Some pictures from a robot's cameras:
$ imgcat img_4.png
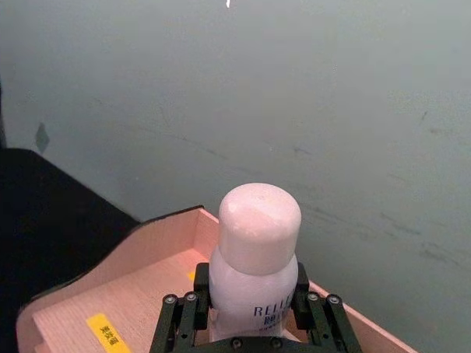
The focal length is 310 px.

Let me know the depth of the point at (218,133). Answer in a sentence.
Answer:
It's roughly 40.8 centimetres from the lens.
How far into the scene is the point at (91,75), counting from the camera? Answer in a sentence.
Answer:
That's 54.9 centimetres.
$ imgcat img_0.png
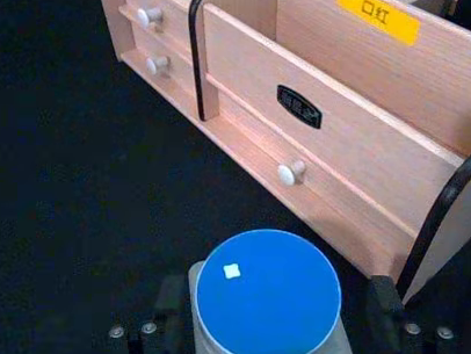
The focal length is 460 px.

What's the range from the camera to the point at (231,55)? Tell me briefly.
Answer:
Depth: 24.6 centimetres.
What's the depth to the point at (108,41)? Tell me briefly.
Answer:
About 38.8 centimetres.
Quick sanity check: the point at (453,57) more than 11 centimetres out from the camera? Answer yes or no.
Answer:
Yes
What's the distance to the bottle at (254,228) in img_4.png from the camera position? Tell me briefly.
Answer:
Approximately 11.7 centimetres.
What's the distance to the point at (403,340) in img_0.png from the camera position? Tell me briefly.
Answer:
13.5 centimetres or so.
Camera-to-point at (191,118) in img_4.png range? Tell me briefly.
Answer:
Roughly 43.1 centimetres.
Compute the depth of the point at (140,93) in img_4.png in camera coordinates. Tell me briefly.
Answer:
Estimated at 48.2 centimetres.
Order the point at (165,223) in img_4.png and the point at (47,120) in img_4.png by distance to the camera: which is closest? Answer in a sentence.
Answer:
The point at (165,223) in img_4.png is the nearer one.
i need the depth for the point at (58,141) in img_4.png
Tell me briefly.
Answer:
About 67.6 centimetres.
